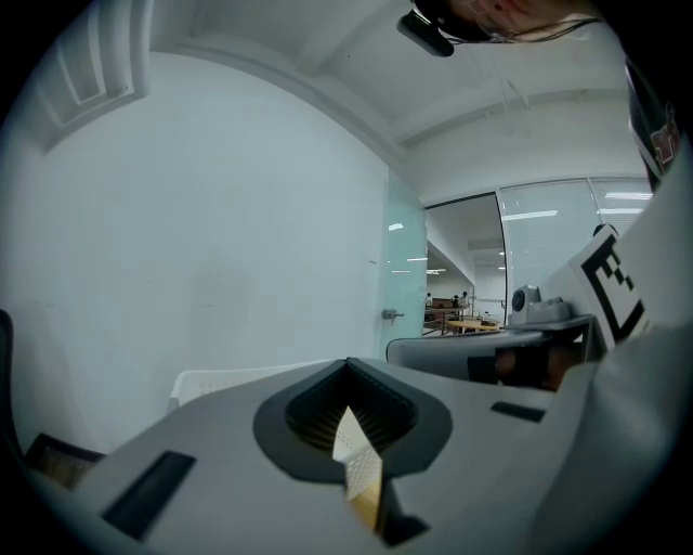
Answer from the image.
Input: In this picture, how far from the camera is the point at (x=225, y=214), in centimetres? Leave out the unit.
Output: 62.2
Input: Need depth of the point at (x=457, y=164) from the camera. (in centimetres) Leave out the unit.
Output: 164.9
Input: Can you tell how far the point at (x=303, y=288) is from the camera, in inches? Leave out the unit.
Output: 35.5
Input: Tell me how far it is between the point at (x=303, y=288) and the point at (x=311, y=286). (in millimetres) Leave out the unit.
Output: 51
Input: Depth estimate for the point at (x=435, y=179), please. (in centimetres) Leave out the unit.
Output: 187.0
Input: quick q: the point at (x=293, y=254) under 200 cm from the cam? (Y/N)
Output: Y
